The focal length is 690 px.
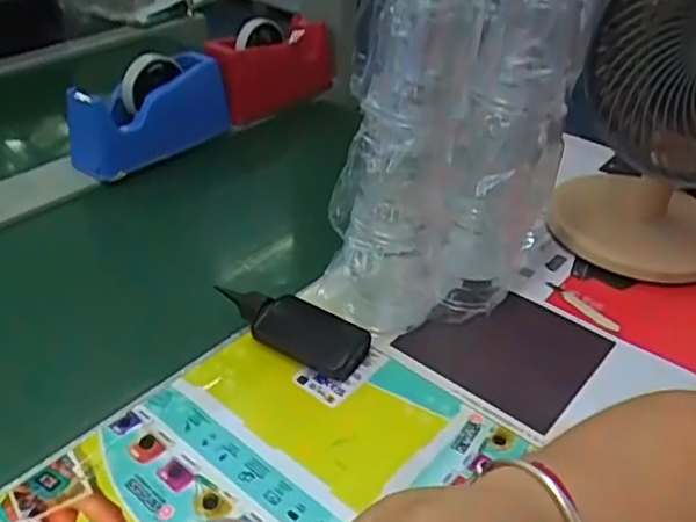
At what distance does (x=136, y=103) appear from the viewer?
83.0cm

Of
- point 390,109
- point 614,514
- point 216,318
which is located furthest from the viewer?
point 216,318

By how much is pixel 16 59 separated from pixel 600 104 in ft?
3.039

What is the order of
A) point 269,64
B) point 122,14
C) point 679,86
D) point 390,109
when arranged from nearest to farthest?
1. point 390,109
2. point 679,86
3. point 269,64
4. point 122,14

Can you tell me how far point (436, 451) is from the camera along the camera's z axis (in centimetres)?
50.2

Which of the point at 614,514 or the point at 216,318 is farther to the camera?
the point at 216,318

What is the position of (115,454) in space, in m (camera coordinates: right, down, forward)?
(-0.163, 0.135, 0.485)

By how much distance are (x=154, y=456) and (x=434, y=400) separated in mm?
213

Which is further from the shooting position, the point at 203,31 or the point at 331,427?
the point at 203,31

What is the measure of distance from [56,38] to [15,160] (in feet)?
0.723

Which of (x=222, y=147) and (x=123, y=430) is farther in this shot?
(x=222, y=147)

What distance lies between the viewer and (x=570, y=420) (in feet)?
1.745

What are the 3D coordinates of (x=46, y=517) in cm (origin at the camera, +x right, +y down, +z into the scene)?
(-19.2, 16.4, 44.3)

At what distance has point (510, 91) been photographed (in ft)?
1.669

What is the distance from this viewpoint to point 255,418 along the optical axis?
52.2 centimetres

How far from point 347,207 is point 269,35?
0.504m

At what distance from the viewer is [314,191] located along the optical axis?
92.8cm

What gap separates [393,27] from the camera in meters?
0.435

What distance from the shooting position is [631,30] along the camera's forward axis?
52.2 cm

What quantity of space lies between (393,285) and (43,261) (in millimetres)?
404

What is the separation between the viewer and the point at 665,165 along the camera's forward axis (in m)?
0.650

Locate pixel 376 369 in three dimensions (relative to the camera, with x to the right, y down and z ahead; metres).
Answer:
(0.023, 0.089, 0.568)

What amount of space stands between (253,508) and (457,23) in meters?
0.350
